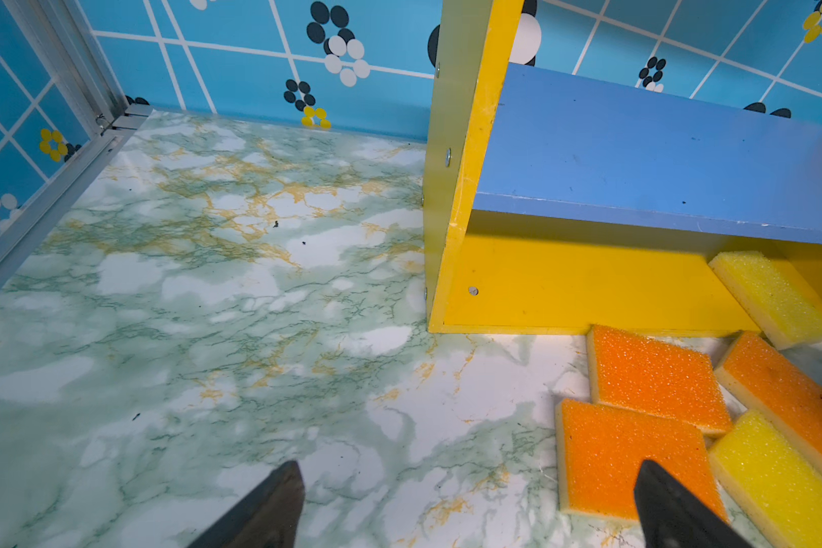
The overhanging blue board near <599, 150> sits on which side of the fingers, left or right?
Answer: I'm going with right.
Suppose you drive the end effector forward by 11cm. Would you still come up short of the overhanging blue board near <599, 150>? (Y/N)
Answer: Y
